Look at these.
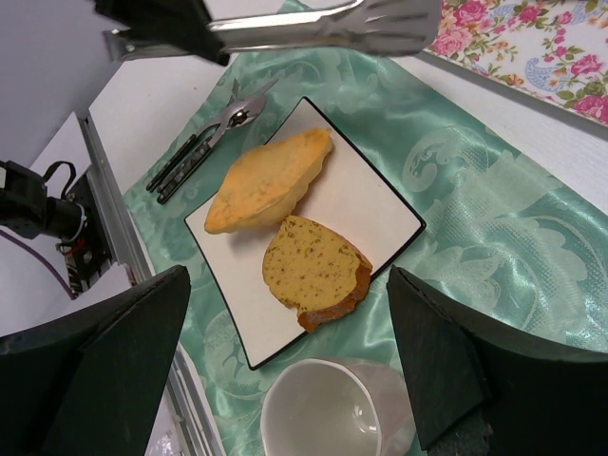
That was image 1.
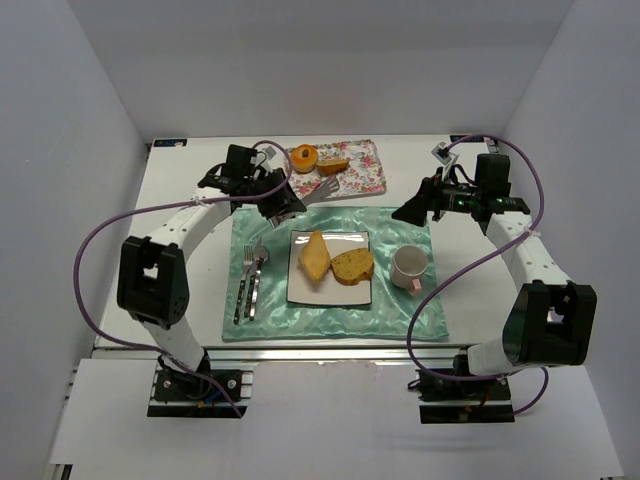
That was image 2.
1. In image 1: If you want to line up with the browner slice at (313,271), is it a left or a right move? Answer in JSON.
{"answer": "right"}
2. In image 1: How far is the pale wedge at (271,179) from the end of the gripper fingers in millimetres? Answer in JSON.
{"answer_mm": 237}
